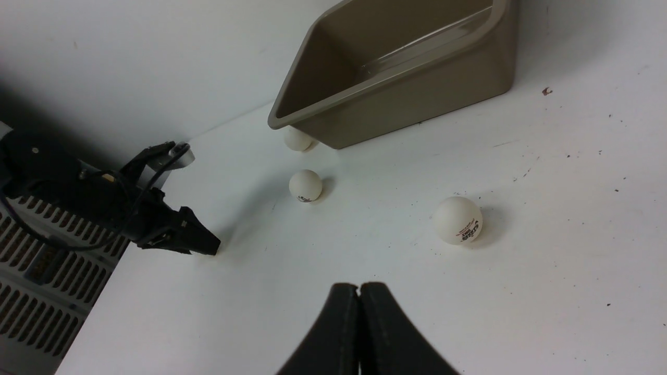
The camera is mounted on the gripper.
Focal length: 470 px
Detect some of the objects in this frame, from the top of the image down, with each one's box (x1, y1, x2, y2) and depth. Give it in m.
- brown plastic bin: [268, 0, 518, 149]; 0.712 m
- white ball: [284, 127, 313, 152]; 0.665 m
- white ball: [289, 170, 323, 203]; 0.573 m
- white ball: [433, 196, 483, 245]; 0.385 m

